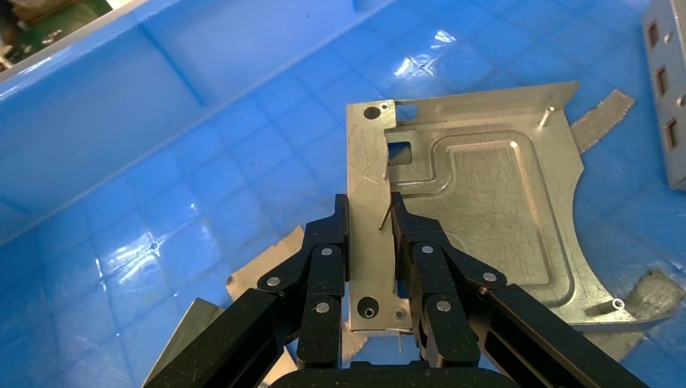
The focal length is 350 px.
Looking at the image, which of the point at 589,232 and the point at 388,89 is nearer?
the point at 589,232

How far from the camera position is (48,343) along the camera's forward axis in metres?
0.253

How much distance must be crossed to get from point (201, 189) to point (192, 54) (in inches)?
4.22

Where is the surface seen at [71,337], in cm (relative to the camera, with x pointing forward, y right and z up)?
(25.1, -19.6, -10.0)

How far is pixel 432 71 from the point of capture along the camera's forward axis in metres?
0.301

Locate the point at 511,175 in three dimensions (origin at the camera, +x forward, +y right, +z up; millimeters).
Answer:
(232, 111, 16)

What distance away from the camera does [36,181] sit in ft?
0.920

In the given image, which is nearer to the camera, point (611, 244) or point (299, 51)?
point (611, 244)

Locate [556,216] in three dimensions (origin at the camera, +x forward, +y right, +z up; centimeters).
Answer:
(21.8, 13.3, -1.1)

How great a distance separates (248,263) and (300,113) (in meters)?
0.135

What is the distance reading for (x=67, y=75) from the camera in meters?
0.240

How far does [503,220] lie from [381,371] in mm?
175

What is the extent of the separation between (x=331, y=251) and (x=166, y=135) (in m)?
0.258

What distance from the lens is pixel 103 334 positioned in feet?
0.810

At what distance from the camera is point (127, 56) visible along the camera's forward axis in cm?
25.2

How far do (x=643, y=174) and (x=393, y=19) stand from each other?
243 mm

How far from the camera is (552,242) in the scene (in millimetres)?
211

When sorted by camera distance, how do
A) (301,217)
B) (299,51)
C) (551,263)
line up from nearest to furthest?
(551,263)
(301,217)
(299,51)

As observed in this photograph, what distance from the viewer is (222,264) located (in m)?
0.253

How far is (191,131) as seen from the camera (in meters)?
0.320

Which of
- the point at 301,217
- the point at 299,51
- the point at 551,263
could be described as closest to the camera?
the point at 551,263

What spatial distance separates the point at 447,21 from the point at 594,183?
19.4 centimetres

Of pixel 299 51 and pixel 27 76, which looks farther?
pixel 299 51
